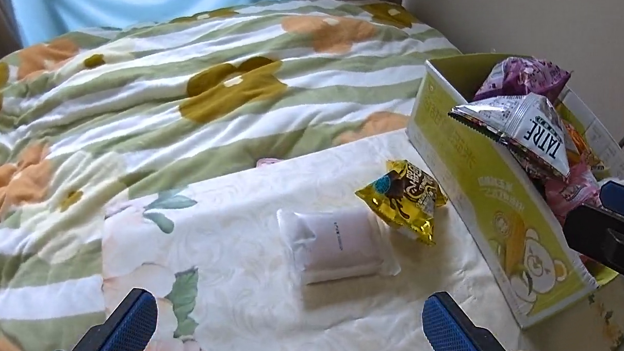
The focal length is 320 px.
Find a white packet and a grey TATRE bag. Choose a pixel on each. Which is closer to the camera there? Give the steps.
White packet: at (338, 243), depth ≈ 28.7 cm
Grey TATRE bag: at (524, 130), depth ≈ 20.1 cm
Comparison: 20.1 < 28.7
Answer: grey TATRE bag
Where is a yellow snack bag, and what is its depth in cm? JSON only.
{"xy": [405, 200], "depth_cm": 29.7}
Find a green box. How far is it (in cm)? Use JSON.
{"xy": [498, 207], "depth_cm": 27.1}
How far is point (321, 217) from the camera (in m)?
0.305
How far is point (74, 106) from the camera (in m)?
0.683
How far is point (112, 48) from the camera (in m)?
0.805
